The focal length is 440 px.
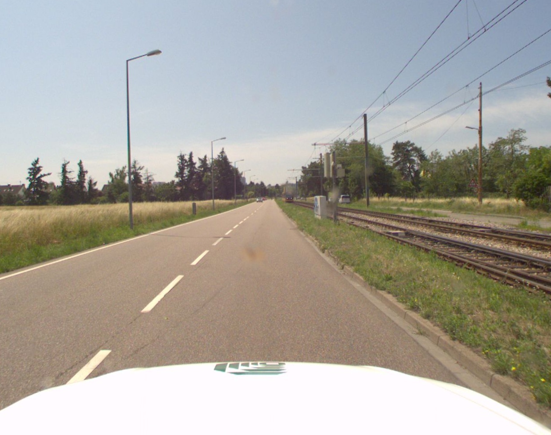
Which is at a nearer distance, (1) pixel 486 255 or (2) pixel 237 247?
(1) pixel 486 255

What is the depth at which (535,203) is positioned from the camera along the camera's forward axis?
31.6m

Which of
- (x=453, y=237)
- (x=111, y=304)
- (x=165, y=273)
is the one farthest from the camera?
(x=453, y=237)

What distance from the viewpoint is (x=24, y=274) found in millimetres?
8870

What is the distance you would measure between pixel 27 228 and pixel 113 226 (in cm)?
620

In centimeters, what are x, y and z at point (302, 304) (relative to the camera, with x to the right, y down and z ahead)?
(34, 124, 648)

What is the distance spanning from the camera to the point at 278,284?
314 inches

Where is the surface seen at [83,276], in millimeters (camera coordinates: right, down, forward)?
(-3919, 1173, 8593)

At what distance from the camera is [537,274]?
910cm

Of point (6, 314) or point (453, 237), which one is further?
point (453, 237)

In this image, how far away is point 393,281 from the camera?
727 cm

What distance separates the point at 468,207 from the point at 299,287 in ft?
123

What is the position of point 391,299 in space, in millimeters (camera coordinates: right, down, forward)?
(1582, 1132, 6329)

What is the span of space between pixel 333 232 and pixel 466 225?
924 centimetres

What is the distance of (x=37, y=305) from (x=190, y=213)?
110 ft

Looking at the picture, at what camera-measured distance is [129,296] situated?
22.5ft

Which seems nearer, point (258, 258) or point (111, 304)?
point (111, 304)

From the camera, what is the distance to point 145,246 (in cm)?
1436

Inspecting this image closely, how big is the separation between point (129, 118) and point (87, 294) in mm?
15279

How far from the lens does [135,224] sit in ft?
76.9

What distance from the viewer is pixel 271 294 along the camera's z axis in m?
6.98

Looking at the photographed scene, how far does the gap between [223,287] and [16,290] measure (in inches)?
140

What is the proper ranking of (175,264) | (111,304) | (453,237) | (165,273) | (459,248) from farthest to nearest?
(453,237)
(459,248)
(175,264)
(165,273)
(111,304)
